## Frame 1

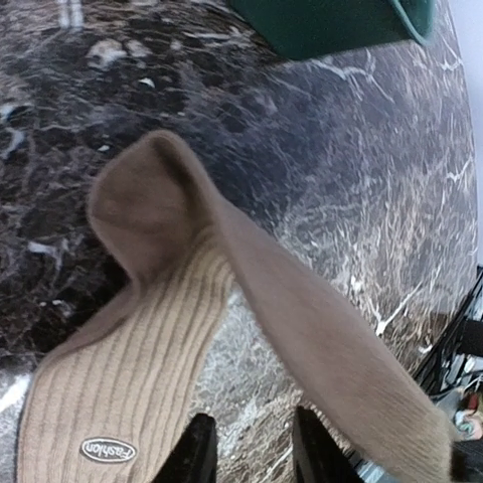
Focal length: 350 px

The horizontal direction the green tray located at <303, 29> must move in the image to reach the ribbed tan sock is left.
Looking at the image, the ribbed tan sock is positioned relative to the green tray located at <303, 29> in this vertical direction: down.
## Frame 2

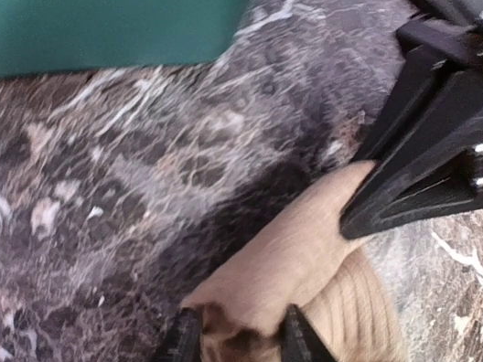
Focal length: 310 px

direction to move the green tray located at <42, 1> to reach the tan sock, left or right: right
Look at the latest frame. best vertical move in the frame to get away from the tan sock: down
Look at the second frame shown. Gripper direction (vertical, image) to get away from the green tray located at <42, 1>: down.
